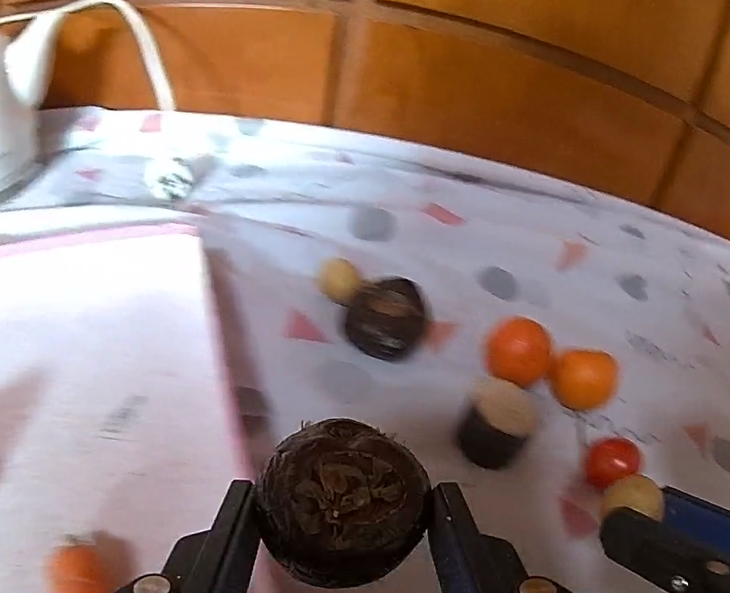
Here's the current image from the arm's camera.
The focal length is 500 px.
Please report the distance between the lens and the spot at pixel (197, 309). 25.4 centimetres
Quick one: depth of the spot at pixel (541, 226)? 43.6 centimetres
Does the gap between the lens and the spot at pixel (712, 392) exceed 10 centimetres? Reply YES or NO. YES
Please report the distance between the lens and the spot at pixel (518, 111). 46.9 centimetres
